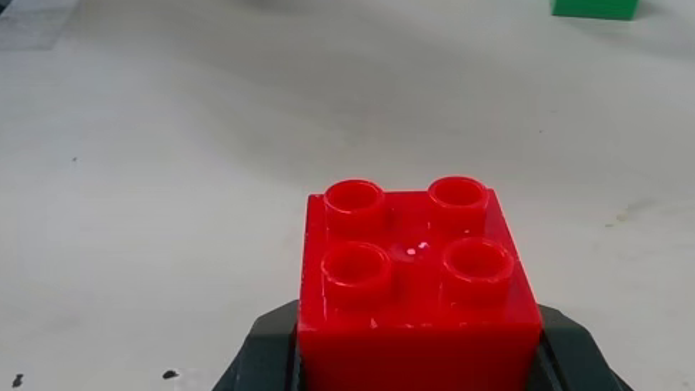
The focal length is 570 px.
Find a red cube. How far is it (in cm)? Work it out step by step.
Location: (418, 328)
Edge pixels: (299, 334), (540, 327)
Size in pixels = √((540 - 299)² + (334 - 327)²) = 241 px
Real size ≈ 3.0 cm
Depth = focal length × real size / size in pixels = 570 × 3.0 / 241 = 7.1 cm
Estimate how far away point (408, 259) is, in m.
0.080
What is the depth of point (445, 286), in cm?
7.2
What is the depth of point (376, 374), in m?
0.074
